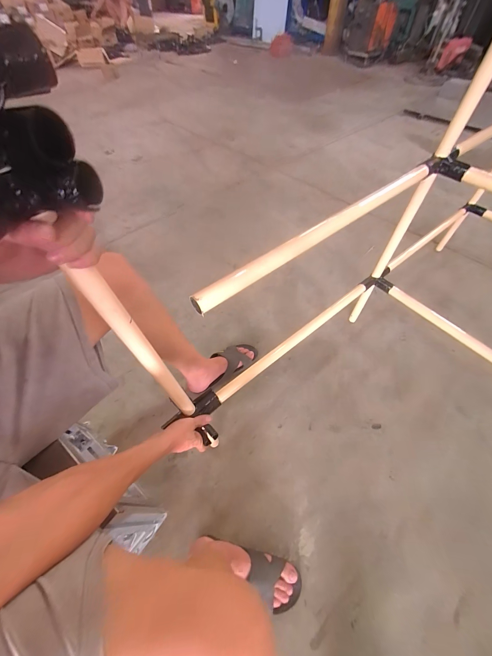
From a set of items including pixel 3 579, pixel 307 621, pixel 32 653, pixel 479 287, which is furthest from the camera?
pixel 479 287

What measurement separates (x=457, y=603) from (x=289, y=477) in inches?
15.82

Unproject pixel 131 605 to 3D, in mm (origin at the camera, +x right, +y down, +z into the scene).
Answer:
(-98, 237, 225)

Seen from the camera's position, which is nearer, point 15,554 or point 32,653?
point 32,653

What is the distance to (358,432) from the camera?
0.776 m

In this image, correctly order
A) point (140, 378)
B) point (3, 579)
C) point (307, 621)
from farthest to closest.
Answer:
point (140, 378) → point (307, 621) → point (3, 579)

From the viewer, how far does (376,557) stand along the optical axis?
1.986 ft

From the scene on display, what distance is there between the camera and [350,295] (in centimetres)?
78.7

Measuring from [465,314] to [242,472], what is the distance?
1055 millimetres

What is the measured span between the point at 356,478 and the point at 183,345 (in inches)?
23.02

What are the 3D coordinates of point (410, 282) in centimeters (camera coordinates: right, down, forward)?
(74.2, -20.6, 119.5)

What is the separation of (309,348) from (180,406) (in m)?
0.544

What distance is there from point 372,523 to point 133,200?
173.9 centimetres

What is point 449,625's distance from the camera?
0.544 metres

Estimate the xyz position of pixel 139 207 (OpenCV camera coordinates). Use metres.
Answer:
(-0.588, -0.666, 1.464)

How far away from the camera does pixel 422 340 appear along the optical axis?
95.8cm

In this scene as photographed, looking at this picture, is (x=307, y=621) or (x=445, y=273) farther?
(x=445, y=273)

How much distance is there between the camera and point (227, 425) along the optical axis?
78.2 cm

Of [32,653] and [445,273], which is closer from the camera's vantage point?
[32,653]

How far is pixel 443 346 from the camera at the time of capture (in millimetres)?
940

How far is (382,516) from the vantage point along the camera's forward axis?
25.27 inches

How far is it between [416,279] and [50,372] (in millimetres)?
1362

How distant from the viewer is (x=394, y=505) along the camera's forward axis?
650 mm
